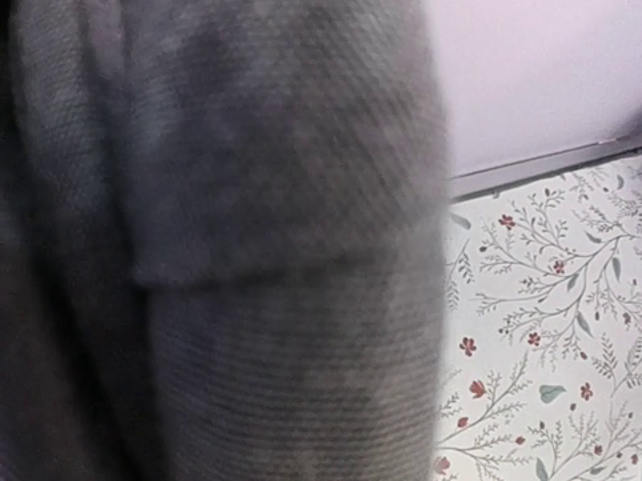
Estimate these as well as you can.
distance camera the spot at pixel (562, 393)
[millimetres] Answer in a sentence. The spot at pixel (562, 393) sits 380 mm from the camera.
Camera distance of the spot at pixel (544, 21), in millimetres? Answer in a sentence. The spot at pixel (544, 21) lies at roughly 290 mm from the camera.
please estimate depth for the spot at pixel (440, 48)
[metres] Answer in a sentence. The spot at pixel (440, 48) sits 0.287 m from the camera.
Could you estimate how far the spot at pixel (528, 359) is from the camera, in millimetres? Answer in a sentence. Looking through the camera, the spot at pixel (528, 359) is about 391 mm away.
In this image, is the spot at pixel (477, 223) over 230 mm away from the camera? Yes
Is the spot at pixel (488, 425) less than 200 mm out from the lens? No
